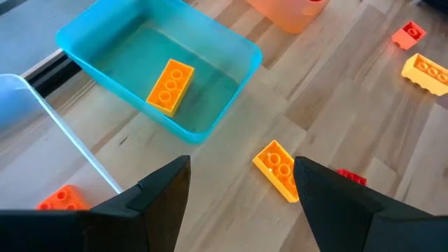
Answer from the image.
**Question:** To slide the orange-red block at (63, 198) toward the yellow-orange block at (278, 168), which way should I push it, right or left, from the camera's view?
a. right b. left
**Answer:** a. right

**Question:** Should a hand pushing the yellow-orange block at (278, 168) toward the gripper rest on its left side, camera's view?
a. yes b. no
**Answer:** b. no

